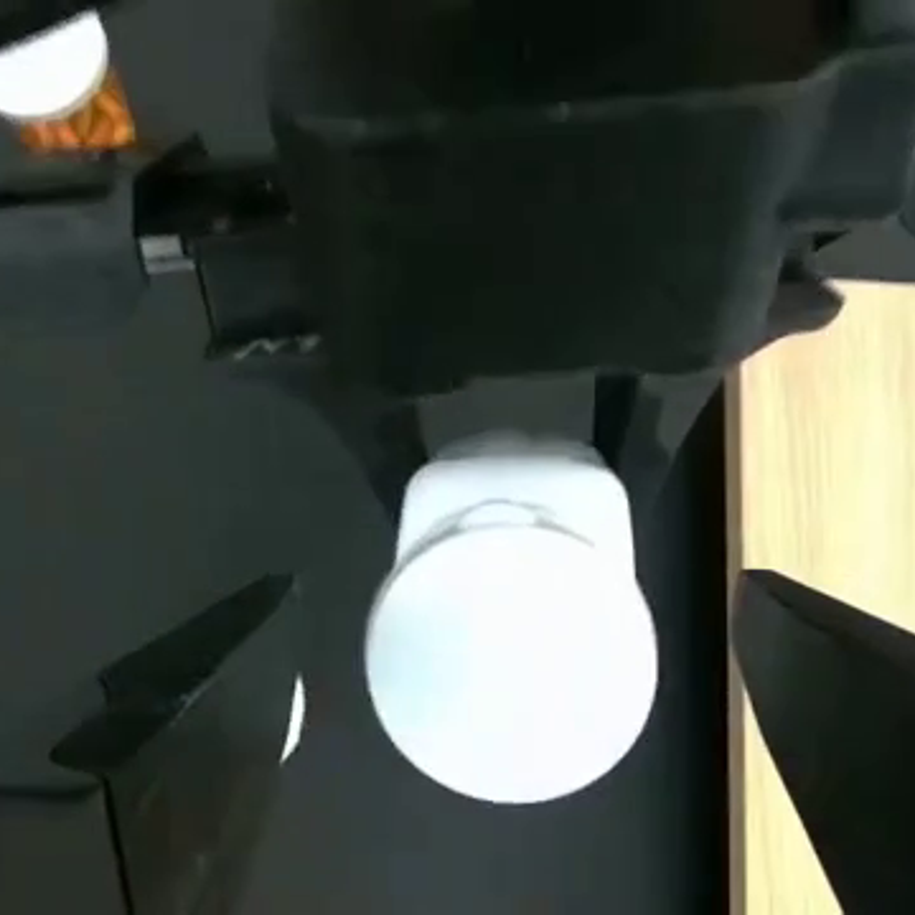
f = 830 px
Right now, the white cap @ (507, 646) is 6 mm from the gripper tips.
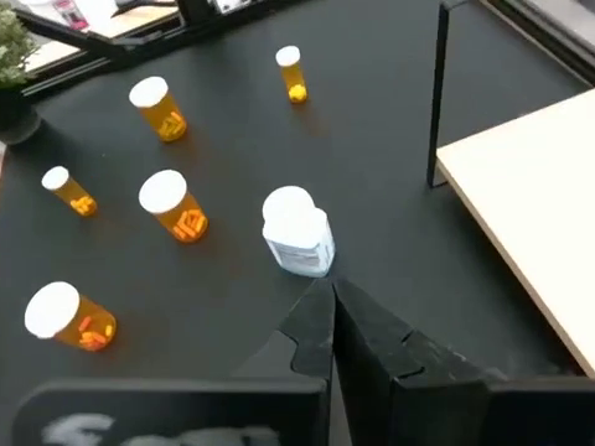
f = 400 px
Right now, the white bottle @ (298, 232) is 203 mm from the gripper tips.
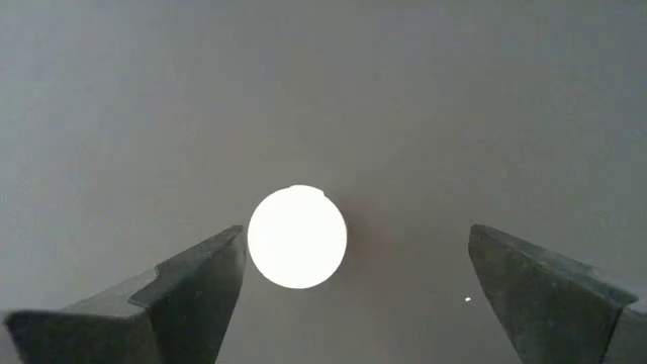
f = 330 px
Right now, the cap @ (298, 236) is 53 mm from the gripper tips.
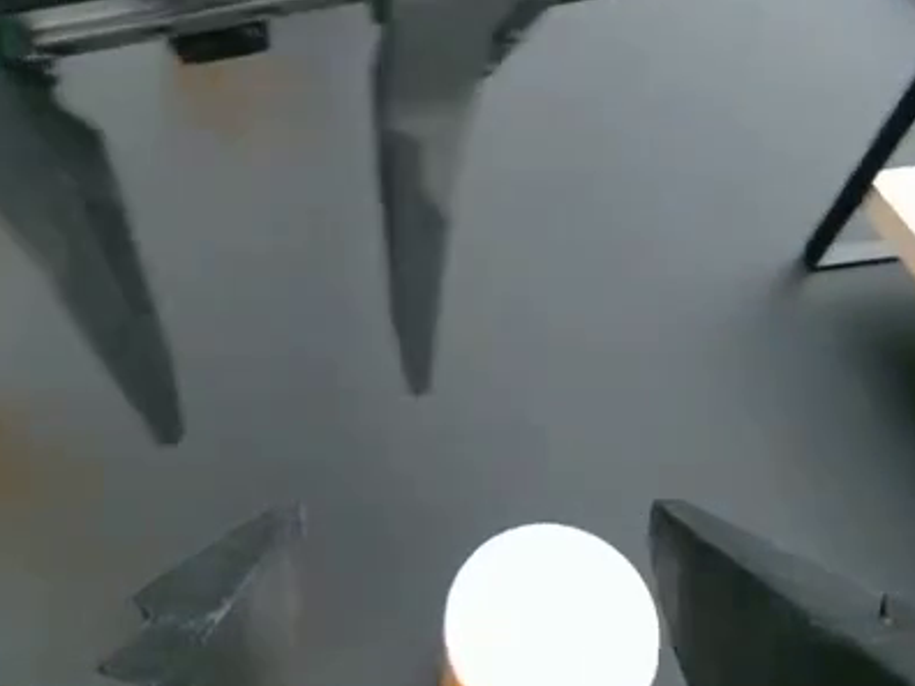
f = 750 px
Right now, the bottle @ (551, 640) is 62 mm from the gripper tips.
